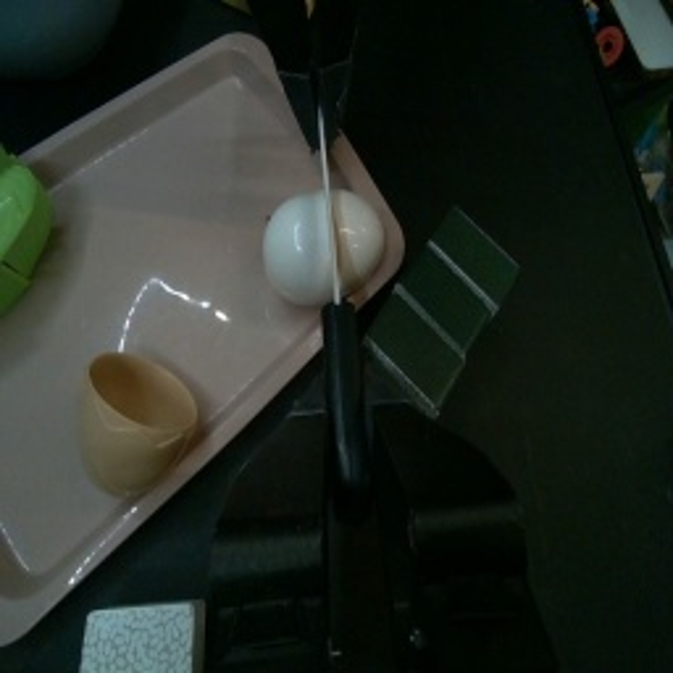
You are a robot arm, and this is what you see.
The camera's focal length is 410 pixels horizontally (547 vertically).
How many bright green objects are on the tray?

Just one.

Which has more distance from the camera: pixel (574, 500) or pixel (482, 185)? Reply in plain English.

In terms of distance to the camera, between pixel (482, 185) and pixel (574, 500) the larger belongs to pixel (482, 185).

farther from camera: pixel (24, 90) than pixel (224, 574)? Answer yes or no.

Yes

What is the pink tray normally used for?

It is normally used for holding or carrying items.

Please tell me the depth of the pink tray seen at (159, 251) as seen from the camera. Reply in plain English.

The pink tray seen at (159, 251) sits 20.8 cm from the camera.

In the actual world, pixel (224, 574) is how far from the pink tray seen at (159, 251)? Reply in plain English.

The Euclidean distance from pixel (224, 574) to the pink tray seen at (159, 251) measures 16.7 cm.

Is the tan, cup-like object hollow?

Yes, its open hollow inside is visible.

